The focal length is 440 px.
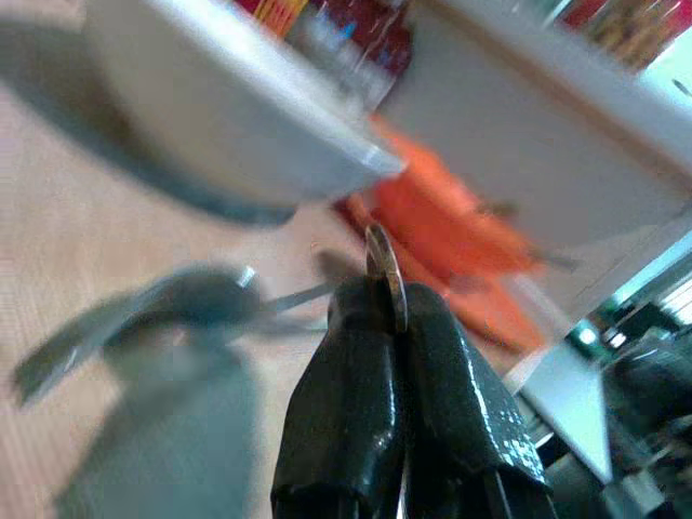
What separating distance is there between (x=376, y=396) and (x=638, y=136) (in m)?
0.473

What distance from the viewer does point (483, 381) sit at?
0.215 feet

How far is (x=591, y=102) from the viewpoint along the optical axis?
440 mm

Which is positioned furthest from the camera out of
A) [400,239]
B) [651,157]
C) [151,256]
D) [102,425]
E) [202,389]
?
[651,157]

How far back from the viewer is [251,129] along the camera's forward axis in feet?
0.473

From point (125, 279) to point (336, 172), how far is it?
7.9cm

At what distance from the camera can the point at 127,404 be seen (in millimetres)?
100

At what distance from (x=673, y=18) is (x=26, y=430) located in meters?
0.533

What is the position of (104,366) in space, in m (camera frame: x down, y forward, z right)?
(0.026, 0.104, -0.058)

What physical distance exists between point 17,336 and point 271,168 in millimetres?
93

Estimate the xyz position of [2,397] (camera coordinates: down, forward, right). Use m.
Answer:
(0.027, 0.084, -0.067)

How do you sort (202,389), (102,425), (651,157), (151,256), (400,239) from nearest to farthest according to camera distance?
(102,425)
(202,389)
(151,256)
(400,239)
(651,157)

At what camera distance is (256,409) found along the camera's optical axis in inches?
4.94

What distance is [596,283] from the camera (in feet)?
1.459

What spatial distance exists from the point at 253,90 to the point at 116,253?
65 mm

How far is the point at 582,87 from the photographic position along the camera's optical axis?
44.3cm

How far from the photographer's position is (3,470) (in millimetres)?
77

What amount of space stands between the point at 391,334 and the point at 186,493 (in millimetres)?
61

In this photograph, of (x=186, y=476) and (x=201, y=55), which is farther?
(x=201, y=55)

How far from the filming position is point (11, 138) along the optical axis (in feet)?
0.468

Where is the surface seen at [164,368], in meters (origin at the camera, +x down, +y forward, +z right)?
(0.029, 0.115, -0.049)

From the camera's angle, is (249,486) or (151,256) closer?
(249,486)

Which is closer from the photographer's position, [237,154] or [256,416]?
[256,416]
